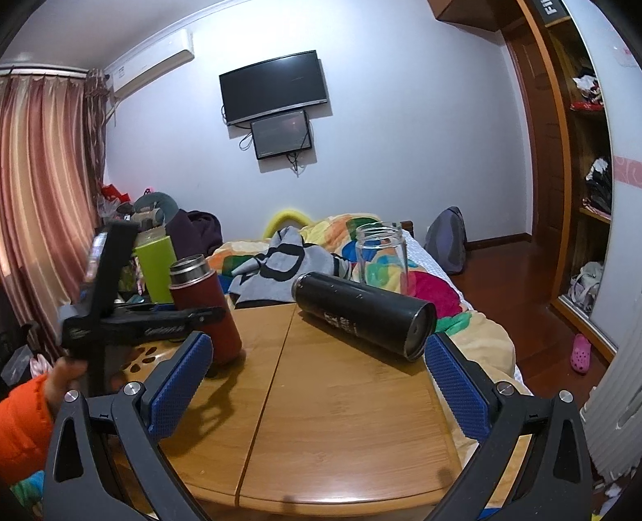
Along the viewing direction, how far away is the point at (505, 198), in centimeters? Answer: 172 centimeters
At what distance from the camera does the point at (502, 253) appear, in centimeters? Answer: 177 centimeters
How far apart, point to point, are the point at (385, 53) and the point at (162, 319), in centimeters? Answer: 208 centimeters
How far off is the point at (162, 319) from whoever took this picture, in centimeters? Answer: 17 centimeters
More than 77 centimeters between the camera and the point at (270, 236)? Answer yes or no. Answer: yes
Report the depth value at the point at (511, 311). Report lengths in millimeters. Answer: 1107 millimeters
